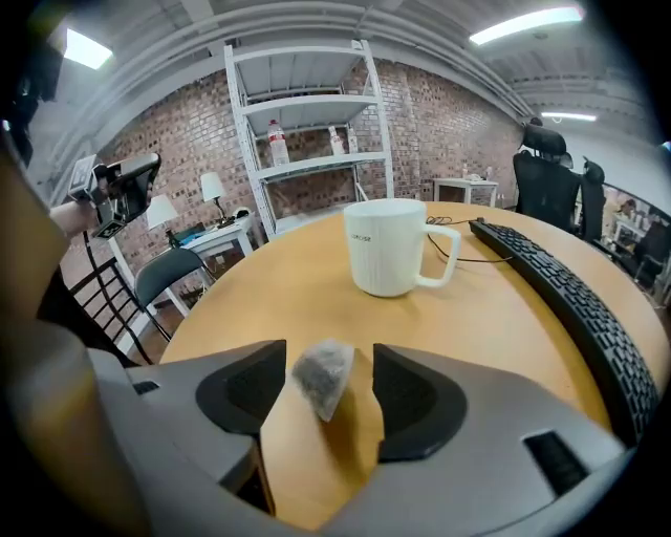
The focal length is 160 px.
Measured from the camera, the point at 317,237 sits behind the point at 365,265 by 0.246 meters.
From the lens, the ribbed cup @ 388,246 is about 0.144 meters away.
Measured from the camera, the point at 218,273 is 1.631 meters away.
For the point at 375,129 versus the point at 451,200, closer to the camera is the point at 375,129.
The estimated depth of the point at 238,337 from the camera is 0.164 meters.
